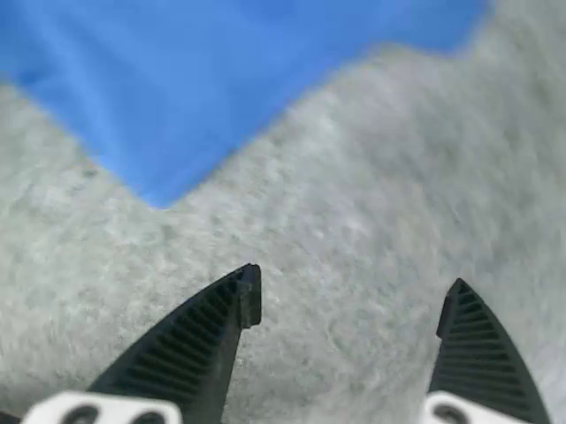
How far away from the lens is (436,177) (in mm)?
193

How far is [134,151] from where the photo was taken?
18.3cm

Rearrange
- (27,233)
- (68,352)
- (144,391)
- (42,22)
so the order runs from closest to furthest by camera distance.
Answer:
(144,391) < (42,22) < (27,233) < (68,352)

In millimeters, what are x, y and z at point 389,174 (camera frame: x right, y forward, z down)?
(47, 192, -18)

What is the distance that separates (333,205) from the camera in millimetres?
196

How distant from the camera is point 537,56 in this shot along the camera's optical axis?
17.6 centimetres

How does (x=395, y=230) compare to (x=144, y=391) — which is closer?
(x=144, y=391)

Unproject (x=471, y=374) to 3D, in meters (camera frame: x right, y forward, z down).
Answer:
(0.039, 0.087, 0.035)

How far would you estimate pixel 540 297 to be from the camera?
0.719 feet

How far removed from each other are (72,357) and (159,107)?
147 mm

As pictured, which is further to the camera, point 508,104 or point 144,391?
point 508,104

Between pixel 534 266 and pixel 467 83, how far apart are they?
0.105 meters

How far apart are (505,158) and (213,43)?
0.144m

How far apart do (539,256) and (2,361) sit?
0.296m

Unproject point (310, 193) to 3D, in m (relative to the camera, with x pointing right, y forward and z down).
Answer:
(0.009, 0.194, -0.009)

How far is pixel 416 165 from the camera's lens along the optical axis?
19.1 cm

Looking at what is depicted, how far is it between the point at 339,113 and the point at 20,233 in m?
0.164

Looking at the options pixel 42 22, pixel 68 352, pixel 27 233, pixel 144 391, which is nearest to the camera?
pixel 144 391

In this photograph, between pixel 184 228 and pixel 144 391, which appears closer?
pixel 144 391

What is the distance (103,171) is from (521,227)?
20.7 centimetres

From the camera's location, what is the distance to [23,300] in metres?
0.207

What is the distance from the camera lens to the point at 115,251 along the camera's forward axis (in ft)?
0.655

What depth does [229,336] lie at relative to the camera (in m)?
0.106
